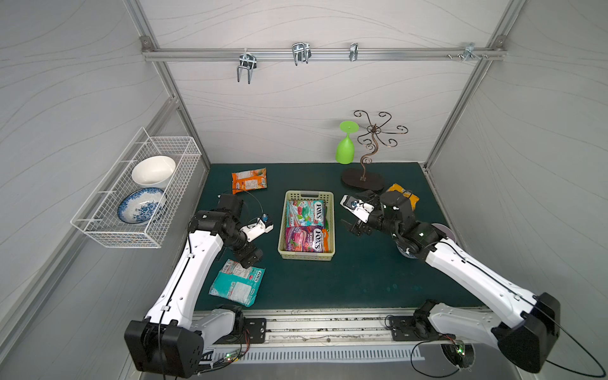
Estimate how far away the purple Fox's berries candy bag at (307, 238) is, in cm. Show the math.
True size ≈ 10.8 cm
Opposite edges: (307, 225), (307, 252)
Size in the image = 252 - 225 = 27 px
Focal length ≈ 230 px
Depth = focal length × true size / size in the image = 230 × 10.8 / 27 = 92.0 cm
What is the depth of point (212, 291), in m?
0.81
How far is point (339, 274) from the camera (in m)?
0.86
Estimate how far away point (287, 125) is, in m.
1.11
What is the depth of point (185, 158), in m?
0.73
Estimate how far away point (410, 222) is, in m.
0.57
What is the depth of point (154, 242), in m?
0.58
